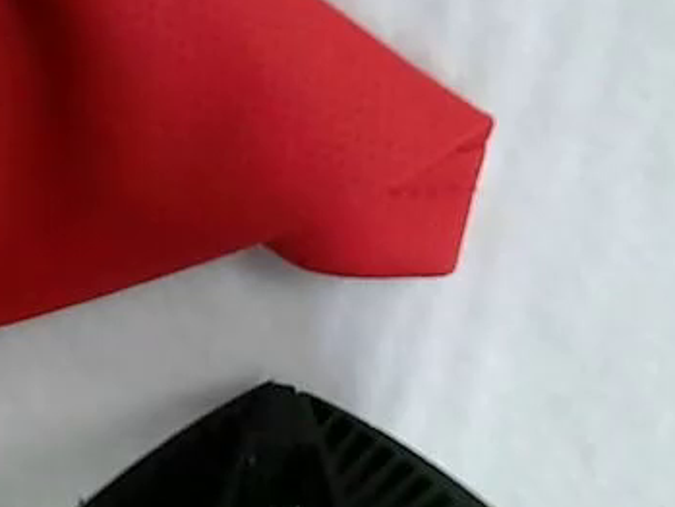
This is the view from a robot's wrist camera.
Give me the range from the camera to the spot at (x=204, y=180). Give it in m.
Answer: 0.12
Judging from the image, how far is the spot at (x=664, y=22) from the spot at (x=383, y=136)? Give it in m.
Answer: 0.04
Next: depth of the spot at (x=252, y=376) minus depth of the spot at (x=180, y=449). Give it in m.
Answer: 0.02
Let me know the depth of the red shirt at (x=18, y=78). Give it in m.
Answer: 0.12
